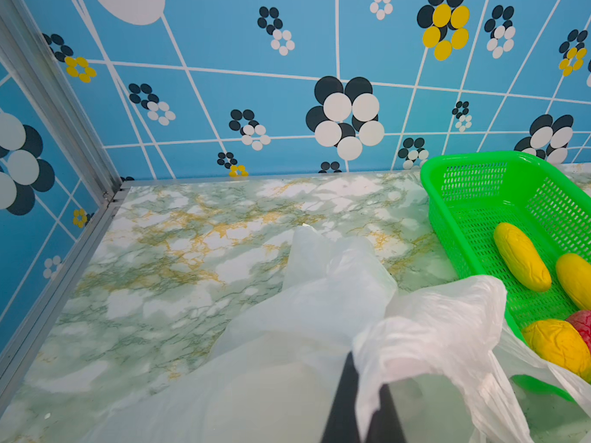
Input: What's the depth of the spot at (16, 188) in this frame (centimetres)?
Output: 50.4 centimetres
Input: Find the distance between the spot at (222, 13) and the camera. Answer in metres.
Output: 0.458 metres
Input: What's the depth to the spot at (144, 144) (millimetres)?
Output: 611 millimetres
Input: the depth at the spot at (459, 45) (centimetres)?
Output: 46.0 centimetres
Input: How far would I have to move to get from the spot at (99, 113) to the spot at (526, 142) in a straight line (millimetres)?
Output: 875 millimetres
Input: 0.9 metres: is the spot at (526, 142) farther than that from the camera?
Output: No
